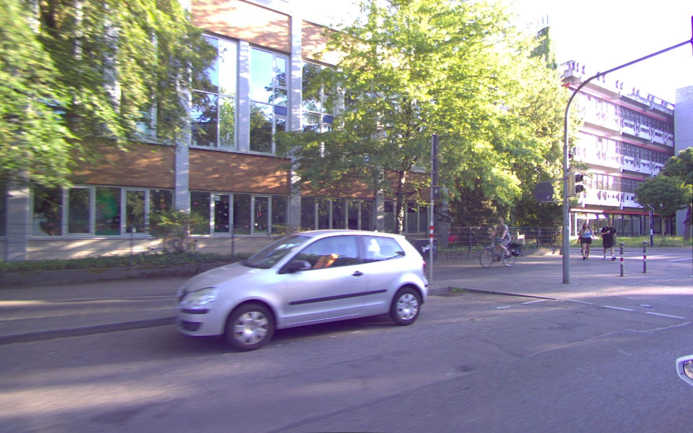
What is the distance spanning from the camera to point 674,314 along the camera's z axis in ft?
20.1

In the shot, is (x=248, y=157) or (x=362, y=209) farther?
(x=362, y=209)

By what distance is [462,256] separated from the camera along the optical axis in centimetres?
1520

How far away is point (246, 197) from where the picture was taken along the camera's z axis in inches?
721

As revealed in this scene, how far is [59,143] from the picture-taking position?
7254 millimetres

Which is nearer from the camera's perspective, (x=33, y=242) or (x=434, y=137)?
(x=434, y=137)

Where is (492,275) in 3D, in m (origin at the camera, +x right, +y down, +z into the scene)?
(4.21, 1.58, 10.44)

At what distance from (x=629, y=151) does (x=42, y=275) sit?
58406 mm

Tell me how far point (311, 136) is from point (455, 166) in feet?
16.9

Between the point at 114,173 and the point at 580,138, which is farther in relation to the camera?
the point at 580,138

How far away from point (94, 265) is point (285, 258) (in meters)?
6.64

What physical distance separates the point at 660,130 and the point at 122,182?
204 ft

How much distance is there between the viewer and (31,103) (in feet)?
21.1

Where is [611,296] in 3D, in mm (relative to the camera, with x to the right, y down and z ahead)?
(5639, 1600, 7627)

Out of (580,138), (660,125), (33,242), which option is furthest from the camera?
(660,125)

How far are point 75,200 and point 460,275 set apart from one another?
15.2m

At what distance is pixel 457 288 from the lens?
28.8 feet

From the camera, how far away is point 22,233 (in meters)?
11.0

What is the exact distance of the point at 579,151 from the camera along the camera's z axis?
3775cm

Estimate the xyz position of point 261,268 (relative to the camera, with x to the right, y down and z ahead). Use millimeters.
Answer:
(-1126, 614, 4588)

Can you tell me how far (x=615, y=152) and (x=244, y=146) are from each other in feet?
146

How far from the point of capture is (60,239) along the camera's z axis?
11.6m

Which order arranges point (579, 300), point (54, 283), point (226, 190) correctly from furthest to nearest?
1. point (226, 190)
2. point (54, 283)
3. point (579, 300)
